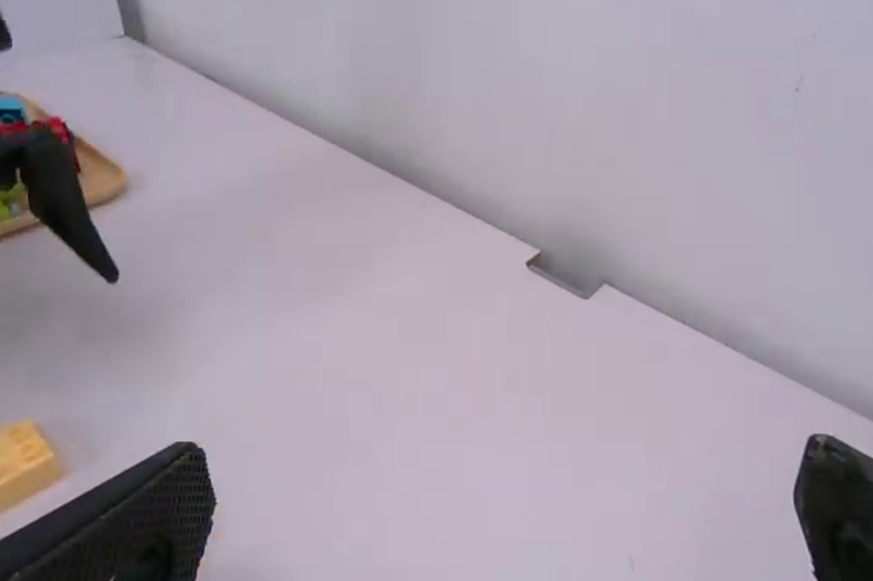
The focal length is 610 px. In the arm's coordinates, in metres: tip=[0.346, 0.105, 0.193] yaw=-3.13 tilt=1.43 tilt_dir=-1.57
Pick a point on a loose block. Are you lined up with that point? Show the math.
Loose block: pixel (24, 460)
Where the gripper would land, going straight down: below the image
Error right in the image ~ -0.225 m
Error up in the image ~ 0.137 m
Image right, in the arm's axes = (cos(yaw), sin(yaw)) = (cos(-3.13), sin(-3.13)) = (-1.000, -0.012)
Image up, in the arm's axes = (-sin(yaw), cos(yaw)) = (0.012, -1.000)
Move = error right * image right + error up * image up = -0.225 * (-1.000, -0.012) + 0.137 * (0.012, -1.000) = (0.227, -0.134) m
Target = tip + move = (0.346, 0.105) + (0.227, -0.134) = (0.573, -0.029) m
Distance to move = sqrt(0.227**2 + (-0.134)**2) = 0.264 m
Lined up (within 0.02 m)? 0.264 >= 0.02, so no
